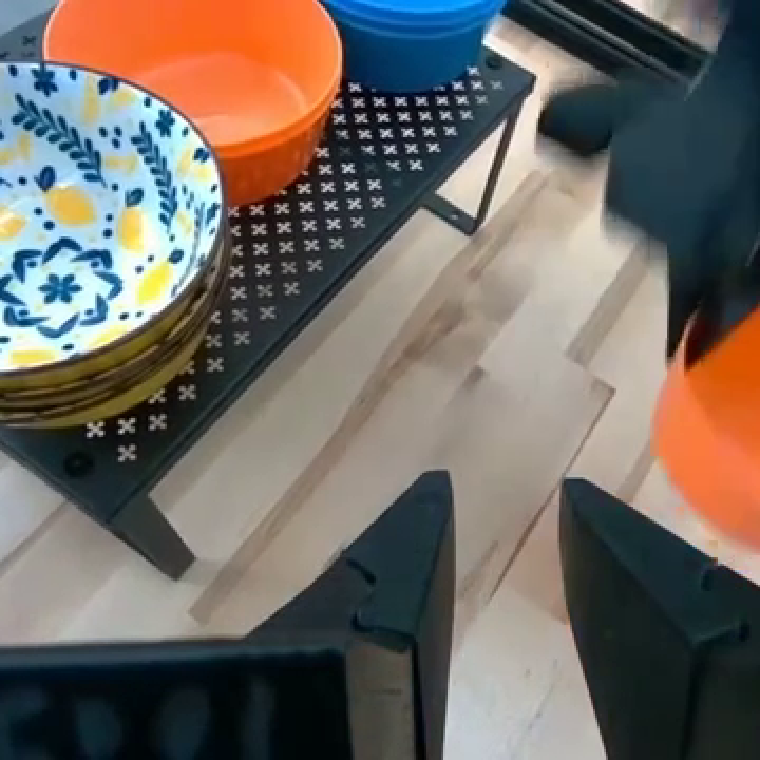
### Is the orange bowl at pixel [239, 60] more or less of a hazard to an arm working on the left side of the view than to one on the right?
(1) more
(2) less
1

### One statement says the orange bowl at pixel [239, 60] is right of the image centre; another says it is left. Which should be accepted, the second or the first?
(1) the first
(2) the second
2

